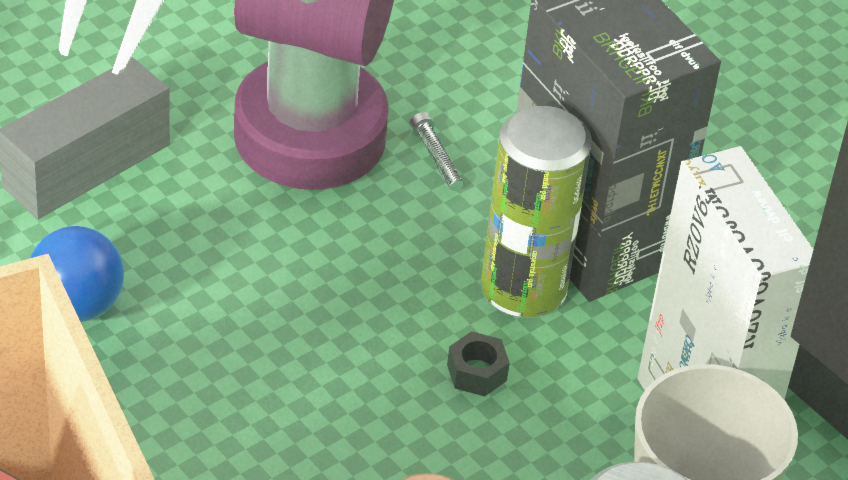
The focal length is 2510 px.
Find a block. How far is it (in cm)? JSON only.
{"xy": [84, 138], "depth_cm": 153.2}
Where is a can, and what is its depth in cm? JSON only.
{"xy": [535, 210], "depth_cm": 144.6}
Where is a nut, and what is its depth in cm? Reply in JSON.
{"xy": [481, 352], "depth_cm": 148.8}
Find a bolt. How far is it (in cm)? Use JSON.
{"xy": [435, 149], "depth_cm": 159.8}
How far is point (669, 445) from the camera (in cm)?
138.3
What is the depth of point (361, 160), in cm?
157.4
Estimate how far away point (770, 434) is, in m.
1.352
